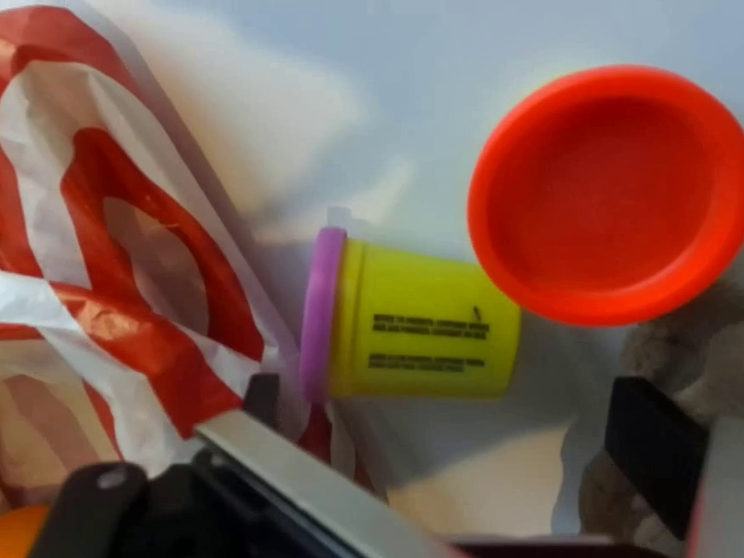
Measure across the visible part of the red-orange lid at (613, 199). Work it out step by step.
Actual size ≈ 5.3 cm
Opposite edges: (613, 66), (613, 325)
Size in pixels = 325 - 66 = 259 px
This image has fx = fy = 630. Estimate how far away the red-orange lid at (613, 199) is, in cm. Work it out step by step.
Depth = focal length · actual size / size in pixels = 630 · 5.3 / 259 = 12.9 cm
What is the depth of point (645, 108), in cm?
11.9
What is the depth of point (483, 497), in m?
0.229
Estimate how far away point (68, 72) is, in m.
0.163
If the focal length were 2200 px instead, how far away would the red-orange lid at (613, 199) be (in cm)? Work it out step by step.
Depth = focal length · actual size / size in pixels = 2200 · 5.3 / 259 = 45.0 cm
